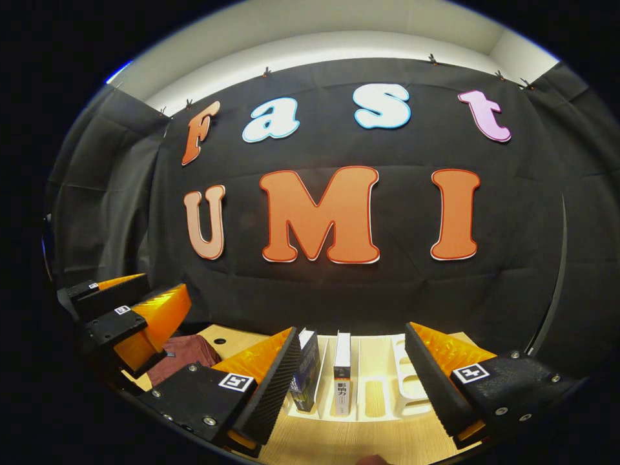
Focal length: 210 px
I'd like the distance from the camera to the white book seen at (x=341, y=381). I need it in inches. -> It's about 10.7 in away.
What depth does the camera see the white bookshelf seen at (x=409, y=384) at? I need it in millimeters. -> The white bookshelf seen at (x=409, y=384) sits about 260 mm away.
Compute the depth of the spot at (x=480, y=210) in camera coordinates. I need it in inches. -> Roughly 18.3 in from the viewpoint.
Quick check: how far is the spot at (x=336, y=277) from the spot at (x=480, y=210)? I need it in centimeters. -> About 50.2 cm.
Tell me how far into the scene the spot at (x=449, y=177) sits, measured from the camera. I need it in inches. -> 19.1 in or so.
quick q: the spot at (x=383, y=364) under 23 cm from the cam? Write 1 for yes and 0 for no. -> 0
